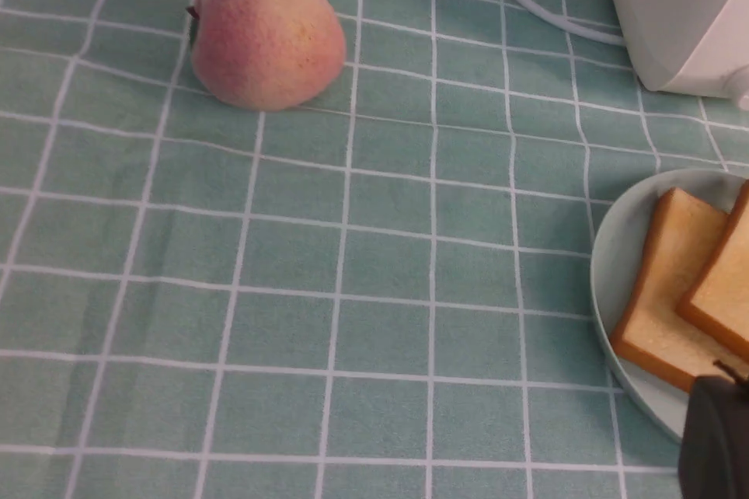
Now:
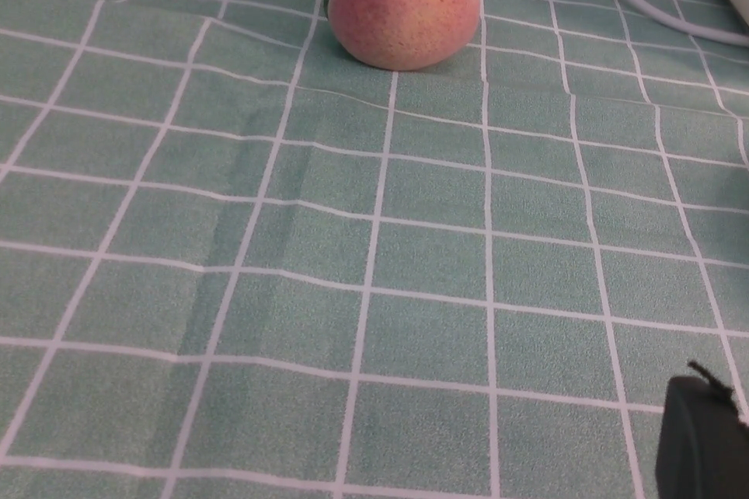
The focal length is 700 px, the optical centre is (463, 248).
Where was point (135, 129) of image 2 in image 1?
[5, 199]
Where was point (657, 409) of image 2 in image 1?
[459, 463]
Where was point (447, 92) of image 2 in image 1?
[315, 129]
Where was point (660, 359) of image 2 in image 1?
[467, 415]
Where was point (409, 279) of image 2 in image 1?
[259, 354]
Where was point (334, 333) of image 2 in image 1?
[189, 416]
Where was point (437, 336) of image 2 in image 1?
[279, 411]
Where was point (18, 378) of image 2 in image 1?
out of view
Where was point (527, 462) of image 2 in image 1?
out of view
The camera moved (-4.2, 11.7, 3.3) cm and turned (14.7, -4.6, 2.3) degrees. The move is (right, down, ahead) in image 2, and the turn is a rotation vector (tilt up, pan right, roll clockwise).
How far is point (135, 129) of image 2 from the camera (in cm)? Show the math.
Match in image 1: (5, 199)
Lens distortion: small
Without the rotation = (5, 199) rotated by (-14.7, 4.6, -2.3) degrees = (76, 395)
Shift in y = 395 - 129 = 266 px
Pixels from centre = 395 - 248 = 147 px
Depth = (focal length * move down - pixels from centre * move ahead) / shift = (700 * 11.7 - 147 * 3.3) / 266 = (8190 - 485.1) / 266 = 7704.9 / 266 = 29.0 cm
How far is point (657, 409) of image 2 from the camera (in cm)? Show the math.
Match in image 1: (459, 463)
Lens distortion: small
Without the rotation = (459, 463) rotated by (-14.7, 4.6, -2.3) degrees = (532, 682)
Shift in y = 682 - 409 = 273 px
Pixels from centre = 682 - 248 = 434 px
Depth = (focal length * move down - pixels from centre * move ahead) / shift = (700 * 11.7 - 434 * 3.3) / 273 = (8190 - 1432.2) / 273 = 6757.8 / 273 = 24.8 cm
